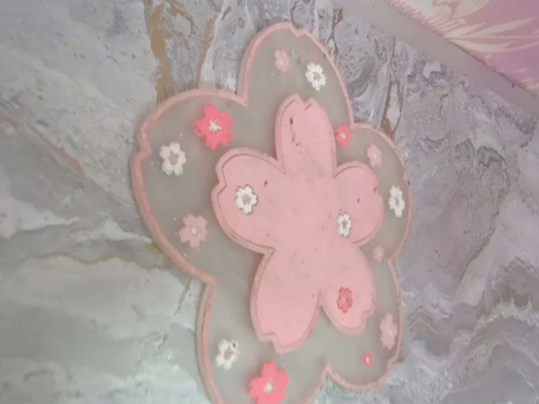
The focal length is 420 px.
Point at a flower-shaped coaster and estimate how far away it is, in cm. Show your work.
Position in the image: (270, 184)
Endpoints: (237, 94), (344, 384)
Span in the image = √((344 - 237)² + (384 - 94)²) = 309 px
True span ≈ 12.1 cm
Distance = focal length · true span / span in the image = 420 · 12.1 / 309 = 16.4 cm
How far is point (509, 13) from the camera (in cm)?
28.3
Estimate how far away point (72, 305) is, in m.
0.119
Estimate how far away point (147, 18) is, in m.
0.139
